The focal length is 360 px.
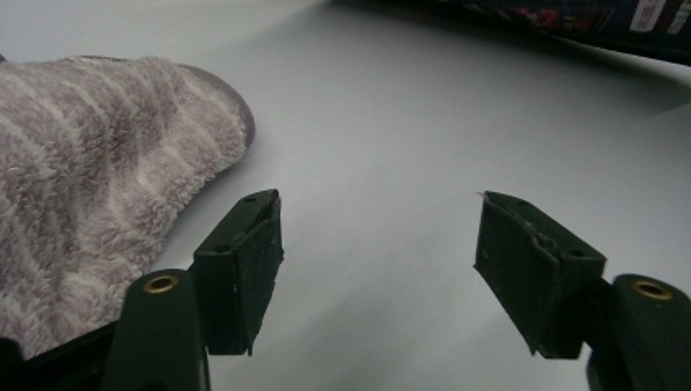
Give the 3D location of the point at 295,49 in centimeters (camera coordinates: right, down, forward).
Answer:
(-3.3, -9.7, 23.3)

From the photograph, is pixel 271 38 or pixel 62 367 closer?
pixel 62 367

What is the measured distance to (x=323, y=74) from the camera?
0.714 ft

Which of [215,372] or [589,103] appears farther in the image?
[589,103]

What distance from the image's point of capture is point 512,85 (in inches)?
8.61

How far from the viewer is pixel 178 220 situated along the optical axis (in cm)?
14.9

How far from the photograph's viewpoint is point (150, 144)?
143 mm

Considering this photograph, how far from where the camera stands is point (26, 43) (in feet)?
0.736

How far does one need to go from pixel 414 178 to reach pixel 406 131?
0.033m

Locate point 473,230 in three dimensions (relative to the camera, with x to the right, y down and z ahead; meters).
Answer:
(0.055, 0.015, 0.152)

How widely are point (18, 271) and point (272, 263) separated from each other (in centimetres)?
7.9

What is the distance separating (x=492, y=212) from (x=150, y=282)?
3.03 inches

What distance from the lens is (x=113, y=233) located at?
12.6 cm

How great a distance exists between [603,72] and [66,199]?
30.2cm

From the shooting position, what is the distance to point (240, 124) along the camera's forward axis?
153 millimetres

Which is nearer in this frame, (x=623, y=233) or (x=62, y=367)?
(x=62, y=367)

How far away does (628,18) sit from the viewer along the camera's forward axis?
205 millimetres

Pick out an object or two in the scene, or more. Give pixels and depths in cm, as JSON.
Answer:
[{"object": "mitt", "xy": [90, 202], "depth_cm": 13.1}]
